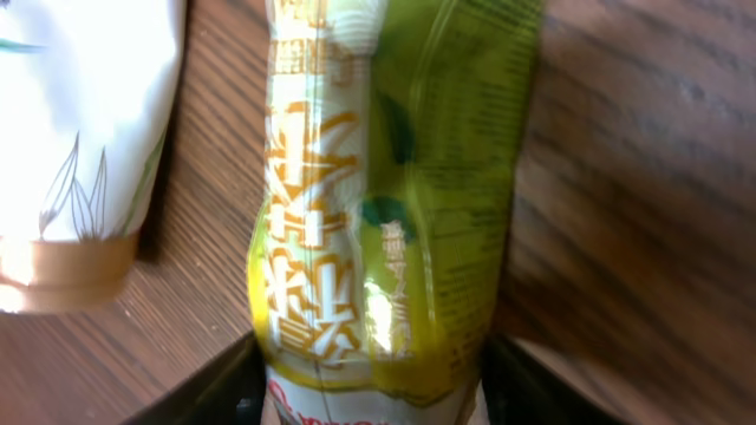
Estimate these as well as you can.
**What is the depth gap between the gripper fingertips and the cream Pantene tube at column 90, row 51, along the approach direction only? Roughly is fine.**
5 cm in the pointing direction.

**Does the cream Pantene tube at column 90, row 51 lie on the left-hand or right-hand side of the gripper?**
Going by the photo, left.

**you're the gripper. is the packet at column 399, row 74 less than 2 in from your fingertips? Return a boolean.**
false

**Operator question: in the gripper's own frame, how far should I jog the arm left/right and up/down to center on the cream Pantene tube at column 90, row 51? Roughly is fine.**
It's 9 cm to the left and 7 cm up.

